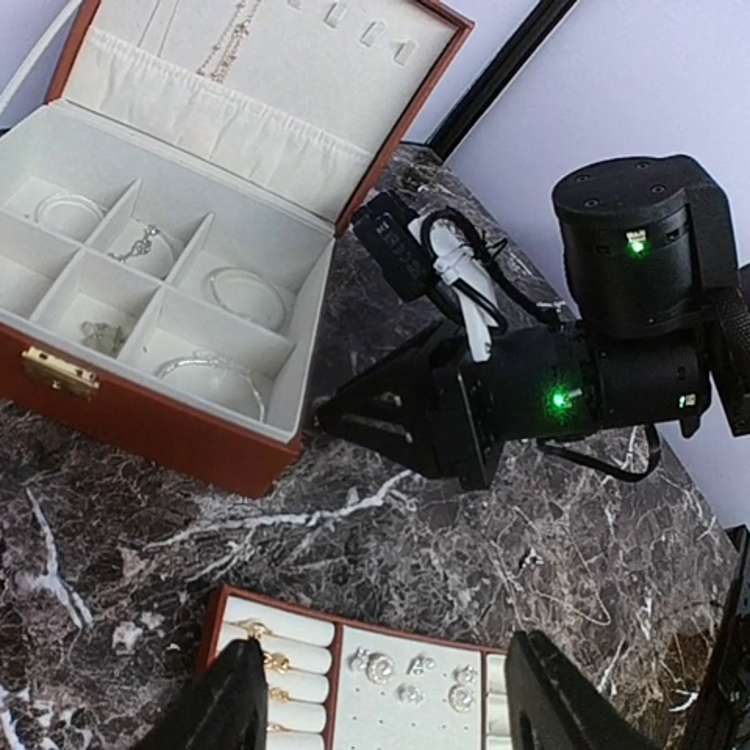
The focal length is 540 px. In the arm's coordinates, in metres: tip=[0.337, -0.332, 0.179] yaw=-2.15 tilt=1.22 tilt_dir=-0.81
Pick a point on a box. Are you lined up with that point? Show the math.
Box: pixel (116, 269)
Going straight down, the gripper lands at: (190, 711)
Offset right in the image: about -0.097 m
Offset up in the image: about 0.205 m
Image right, in the arm's axes = (cos(yaw), sin(yaw)) = (cos(-2.15), sin(-2.15)) = (-0.547, -0.837)
Image up, in the arm's axes = (-sin(yaw), cos(yaw)) = (0.837, -0.547)
Move = offset right * image right + offset up * image up = -0.097 * (-0.547, -0.837) + 0.205 * (0.837, -0.547) = (0.225, -0.031) m
Goal = tip + move = (0.337, -0.332) + (0.225, -0.031) = (0.562, -0.363) m
Length of the move = sqrt(0.225^2 + (-0.031)^2) = 0.227 m
Lined up (within 0.02 m)? 0.227 >= 0.02, so no
